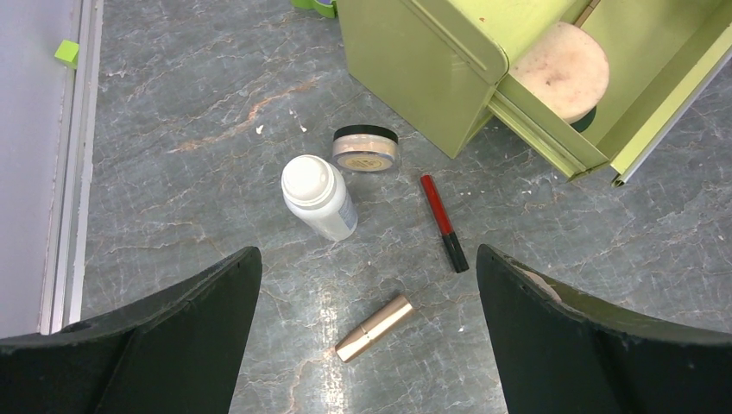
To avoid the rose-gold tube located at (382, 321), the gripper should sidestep left.
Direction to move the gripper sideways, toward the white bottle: left.
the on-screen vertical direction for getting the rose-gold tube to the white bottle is up
